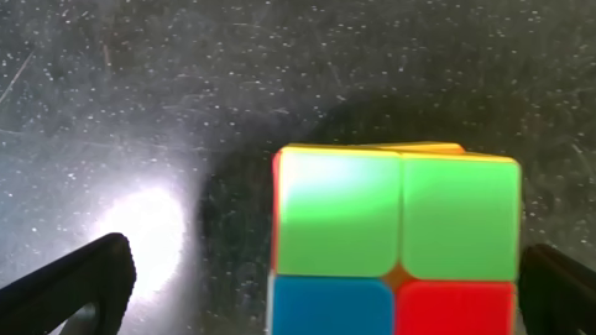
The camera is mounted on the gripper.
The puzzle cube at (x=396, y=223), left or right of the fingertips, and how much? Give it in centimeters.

right: 1.4 cm

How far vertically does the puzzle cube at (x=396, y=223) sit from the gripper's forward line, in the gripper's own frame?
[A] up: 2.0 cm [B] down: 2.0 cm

[A] up: 2.0 cm

